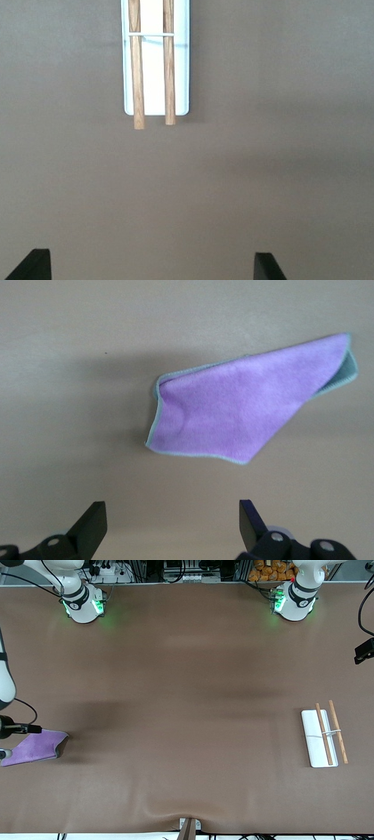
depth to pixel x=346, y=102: 0.569 m
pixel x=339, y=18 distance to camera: 0.542 m
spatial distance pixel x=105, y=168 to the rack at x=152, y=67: 0.192 m
